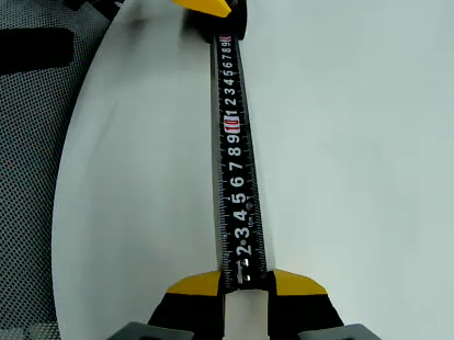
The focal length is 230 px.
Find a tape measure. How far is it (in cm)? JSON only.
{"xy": [242, 258], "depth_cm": 10.9}
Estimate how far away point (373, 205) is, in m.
0.14
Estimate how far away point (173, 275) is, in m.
0.13
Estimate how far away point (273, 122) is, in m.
0.17
